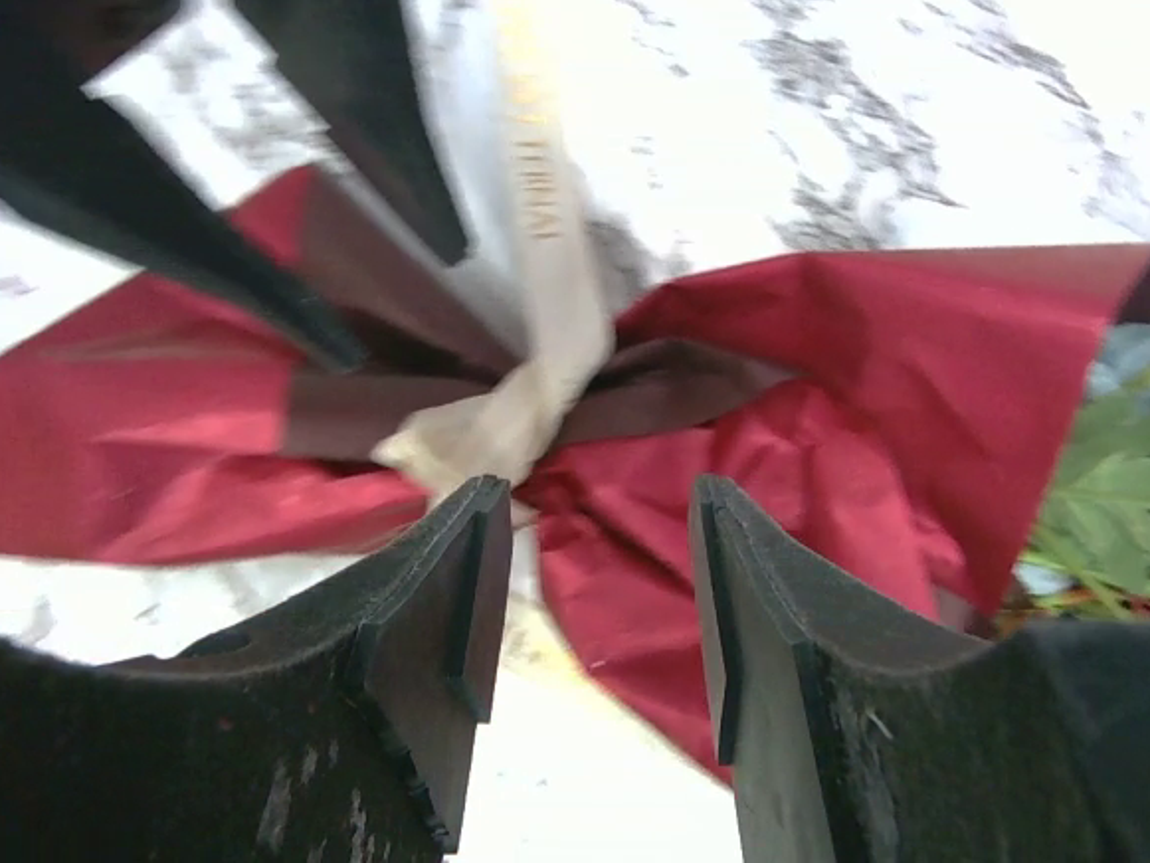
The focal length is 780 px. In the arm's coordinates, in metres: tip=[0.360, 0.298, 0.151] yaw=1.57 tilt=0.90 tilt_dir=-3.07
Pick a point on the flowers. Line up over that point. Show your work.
Flowers: at (1149, 509)
Spot straight below the gripper: (641, 463)
Offset right in the picture ≈ 0.134 m
Offset up in the picture ≈ -0.012 m
Picture right, in the arm's axes = (cos(yaw), sin(yaw)) = (cos(1.57), sin(1.57)) = (0.001, 1.000)
Picture up, in the arm's axes = (-sin(yaw), cos(yaw)) = (-1.000, 0.001)
Move = offset right × picture right + offset up × picture up = 0.134 × (0.001, 1.000) + (-0.012) × (-1.000, 0.001) = (0.012, 0.134) m
New position = tip + move = (0.360, 0.298) + (0.012, 0.134) = (0.372, 0.432) m
Distance to move = √(0.012² + 0.134²) = 0.135 m
Lined up before the move (within 0.02 m)? 0.135 ≥ 0.02, so no
